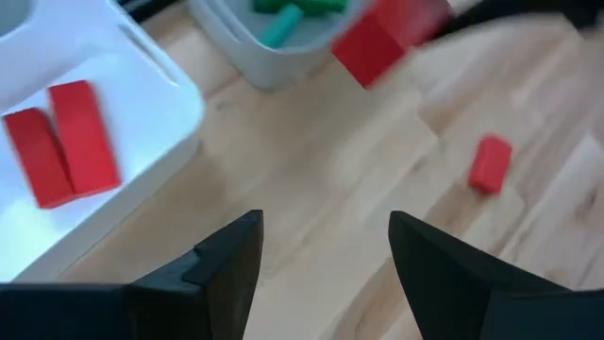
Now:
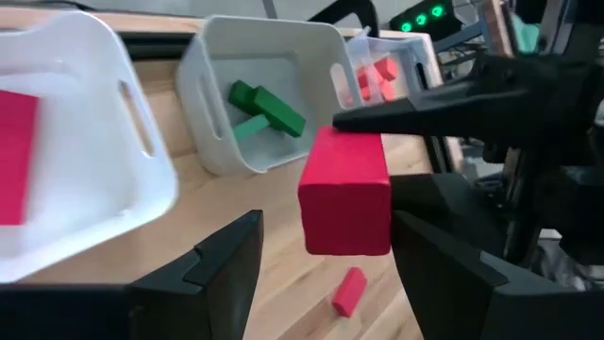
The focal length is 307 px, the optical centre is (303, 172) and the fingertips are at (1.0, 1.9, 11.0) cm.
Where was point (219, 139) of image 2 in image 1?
[240, 42]
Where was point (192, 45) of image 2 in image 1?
out of view
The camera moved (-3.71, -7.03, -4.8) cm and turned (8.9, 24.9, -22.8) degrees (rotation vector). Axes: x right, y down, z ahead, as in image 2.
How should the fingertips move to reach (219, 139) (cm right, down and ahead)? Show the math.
Match in image 1: (240, 42)
Lens distortion: small
With the camera's turn undone = (240, 42) rotated by (-8.9, -24.9, 22.8) degrees = (147, 36)
Parallax in y = 36 − 139 = -103 px
Pixels from centre = 36 − 172 = -136 px
Depth = (focal length × move down − pixels from centre × move ahead) ÷ parallax = (307 × (-7.03) − (-136) × (-4.8)) ÷ (-103) = (-2158.21 − 652.8) ÷ (-103) = -2811.01 ÷ (-103) = 27.3 cm
Right of the camera = (x − centre x) × depth ÷ focal length = (219 − 303) × 27.3 ÷ 307 = -7.5 cm
Down from the camera = (y − centre y) × depth ÷ focal length = (139 − 172) × 27.3 ÷ 307 = -2.9 cm
Offset = (right, down, depth) − fingertips = (-7.5, -2.9, 27.3) − (1.0, 1.9, 11.0) = (-8.5, -4.8, 16.3) cm
Between the fingers? no
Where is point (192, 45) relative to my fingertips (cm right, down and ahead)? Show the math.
Match in image 1: out of view, so can't triangulate
Depth ≈ 25.9 cm
Right of the camera ≈ -9.5 cm
Down from the camera ≈ -10.8 cm
Offset = (right, down, depth) − fingertips = (-9.5, -10.8, 25.9) − (1.0, 1.9, 11.0) = (-10.5, -12.7, 14.9) cm
Between the fingers? no
